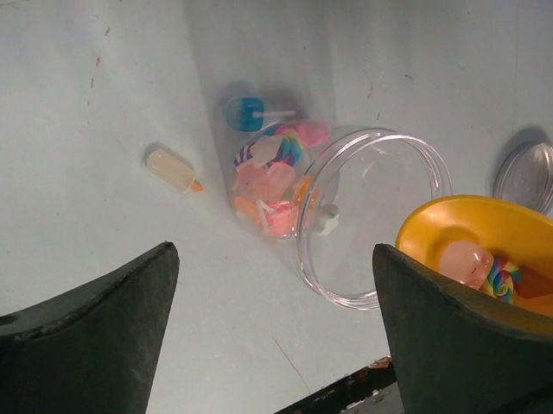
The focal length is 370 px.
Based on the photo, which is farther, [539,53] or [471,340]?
[539,53]

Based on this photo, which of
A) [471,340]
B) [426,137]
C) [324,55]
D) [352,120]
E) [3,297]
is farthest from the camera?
[426,137]

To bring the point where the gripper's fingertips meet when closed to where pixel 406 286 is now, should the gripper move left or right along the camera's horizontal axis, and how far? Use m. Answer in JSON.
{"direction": "right", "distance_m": 0.041}

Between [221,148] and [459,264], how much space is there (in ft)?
0.476

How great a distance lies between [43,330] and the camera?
6.7 cm

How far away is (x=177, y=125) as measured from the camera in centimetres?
21.1

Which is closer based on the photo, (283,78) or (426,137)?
(283,78)

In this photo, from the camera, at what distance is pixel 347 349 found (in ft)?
1.043

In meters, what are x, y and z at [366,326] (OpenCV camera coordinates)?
(0.078, 0.103, 0.320)

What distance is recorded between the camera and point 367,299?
31.0cm

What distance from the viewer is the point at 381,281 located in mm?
137

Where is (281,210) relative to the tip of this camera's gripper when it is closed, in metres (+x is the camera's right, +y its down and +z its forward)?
(0.005, -0.016, 0.087)

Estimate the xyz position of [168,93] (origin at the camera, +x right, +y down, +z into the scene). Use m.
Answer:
(-0.059, -0.063, 0.205)

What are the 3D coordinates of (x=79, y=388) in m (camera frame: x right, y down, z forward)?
(-0.041, 0.038, 0.077)

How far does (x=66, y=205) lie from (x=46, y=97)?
5.5cm

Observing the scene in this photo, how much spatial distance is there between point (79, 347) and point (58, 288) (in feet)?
0.502

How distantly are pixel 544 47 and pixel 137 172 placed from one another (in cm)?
35.6

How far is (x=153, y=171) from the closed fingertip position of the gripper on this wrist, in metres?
0.099

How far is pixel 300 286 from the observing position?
278 mm

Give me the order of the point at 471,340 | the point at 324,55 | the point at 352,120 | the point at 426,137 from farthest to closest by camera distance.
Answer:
1. the point at 426,137
2. the point at 352,120
3. the point at 324,55
4. the point at 471,340

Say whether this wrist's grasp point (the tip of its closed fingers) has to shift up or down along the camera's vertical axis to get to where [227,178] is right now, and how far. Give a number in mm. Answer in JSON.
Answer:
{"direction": "up", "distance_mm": 36}

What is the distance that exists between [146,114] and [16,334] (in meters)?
0.161

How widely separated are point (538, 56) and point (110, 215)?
1.218 ft

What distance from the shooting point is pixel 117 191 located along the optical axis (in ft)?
0.677

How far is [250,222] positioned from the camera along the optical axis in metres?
0.244

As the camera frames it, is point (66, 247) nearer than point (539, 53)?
Yes

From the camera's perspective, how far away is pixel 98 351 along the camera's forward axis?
8.4cm
